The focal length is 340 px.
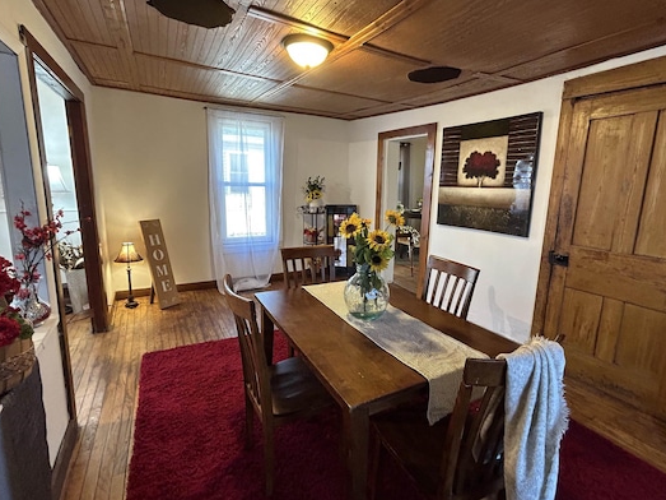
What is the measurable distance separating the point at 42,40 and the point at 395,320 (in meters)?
2.39

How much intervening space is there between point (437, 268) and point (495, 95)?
1756mm

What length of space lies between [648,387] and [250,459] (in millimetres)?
2400

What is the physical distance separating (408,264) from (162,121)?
425 cm

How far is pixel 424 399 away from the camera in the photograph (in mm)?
1581

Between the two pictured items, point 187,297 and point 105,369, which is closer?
point 105,369

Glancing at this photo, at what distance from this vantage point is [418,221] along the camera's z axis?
637cm

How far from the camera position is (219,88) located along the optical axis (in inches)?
134

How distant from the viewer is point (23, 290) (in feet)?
4.69

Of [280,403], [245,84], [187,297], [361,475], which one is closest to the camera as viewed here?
[361,475]

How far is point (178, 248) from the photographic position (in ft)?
13.8

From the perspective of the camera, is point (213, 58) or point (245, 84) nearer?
point (213, 58)

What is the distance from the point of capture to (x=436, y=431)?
1.36 metres

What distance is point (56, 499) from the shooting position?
1.56m

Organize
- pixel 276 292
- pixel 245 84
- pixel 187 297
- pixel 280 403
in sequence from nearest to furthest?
pixel 280 403, pixel 276 292, pixel 245 84, pixel 187 297

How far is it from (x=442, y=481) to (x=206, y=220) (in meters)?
3.87

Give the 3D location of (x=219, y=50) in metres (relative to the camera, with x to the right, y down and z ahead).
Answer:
(-0.77, -1.36, 2.34)

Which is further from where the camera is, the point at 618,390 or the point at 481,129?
the point at 481,129

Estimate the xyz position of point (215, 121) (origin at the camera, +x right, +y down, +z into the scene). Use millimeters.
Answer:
(-1343, -1481, 3977)

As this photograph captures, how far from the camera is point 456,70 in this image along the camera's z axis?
8.18 feet

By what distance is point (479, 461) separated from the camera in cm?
113

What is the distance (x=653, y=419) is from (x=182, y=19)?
3597mm

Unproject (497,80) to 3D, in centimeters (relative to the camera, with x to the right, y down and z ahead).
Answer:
(133, -136, 265)
